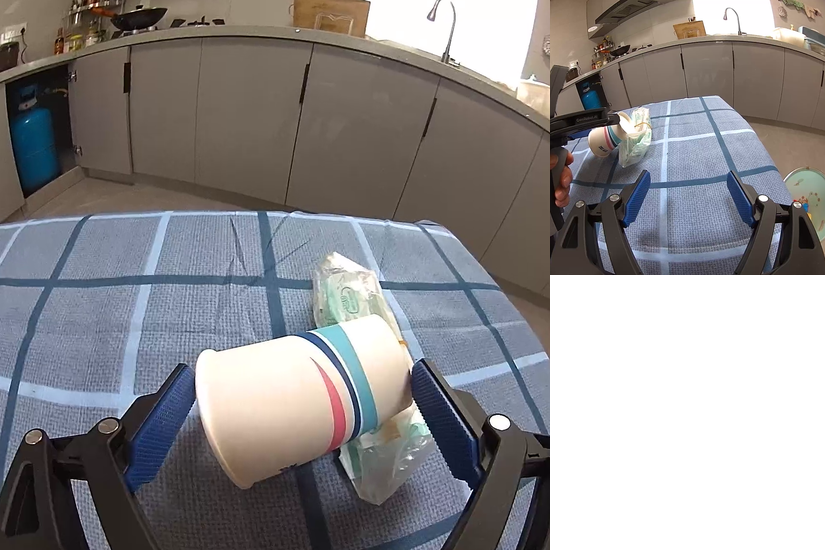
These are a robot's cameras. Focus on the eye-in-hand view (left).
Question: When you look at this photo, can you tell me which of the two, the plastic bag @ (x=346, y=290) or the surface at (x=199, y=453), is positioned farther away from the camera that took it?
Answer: the plastic bag @ (x=346, y=290)

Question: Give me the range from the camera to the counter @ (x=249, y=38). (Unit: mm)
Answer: 799 mm

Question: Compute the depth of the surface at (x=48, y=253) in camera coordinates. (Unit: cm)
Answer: 24.6 cm

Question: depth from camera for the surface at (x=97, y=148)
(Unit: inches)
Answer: 50.6 in

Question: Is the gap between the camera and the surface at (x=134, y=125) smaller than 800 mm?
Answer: no

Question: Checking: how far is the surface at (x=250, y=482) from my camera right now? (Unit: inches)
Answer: 4.0 in

